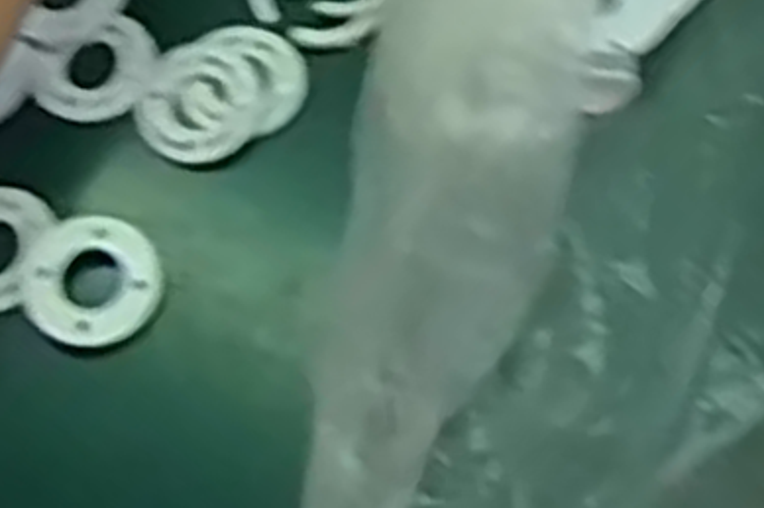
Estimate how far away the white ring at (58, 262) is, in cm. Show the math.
Edge pixels: (19, 282), (163, 282)
Actual span ≈ 4.9 cm
Span in the image = 163 - 19 = 144 px
Focal length ≈ 1430 px
Distance from the camera = focal length · actual span / span in the image = 1430 · 4.9 / 144 = 48.7 cm
